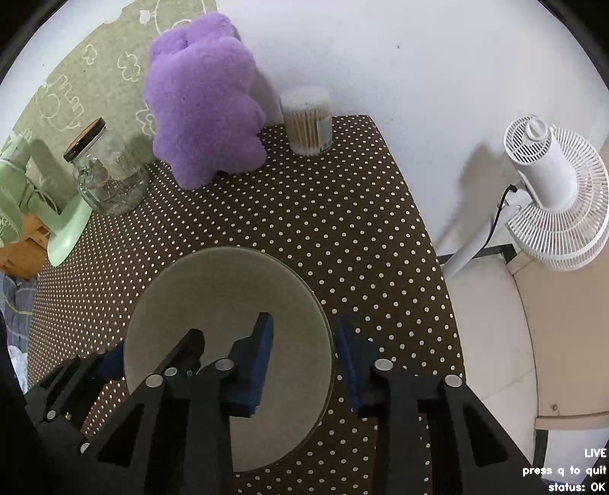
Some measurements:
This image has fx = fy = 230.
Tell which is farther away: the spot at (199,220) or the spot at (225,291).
The more distant is the spot at (199,220).
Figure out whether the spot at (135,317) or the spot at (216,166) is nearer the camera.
The nearer one is the spot at (135,317).
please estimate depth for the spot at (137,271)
It's roughly 22.0 cm from the lens.
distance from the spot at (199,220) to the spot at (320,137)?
16.4 cm or so.
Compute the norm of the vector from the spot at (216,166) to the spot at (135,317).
About 18.9 cm, straight-line.
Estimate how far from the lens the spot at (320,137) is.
23.8 cm, roughly.
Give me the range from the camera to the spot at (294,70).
It's about 24.2 cm away.
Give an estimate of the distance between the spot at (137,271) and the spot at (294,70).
I get 32.3 cm.
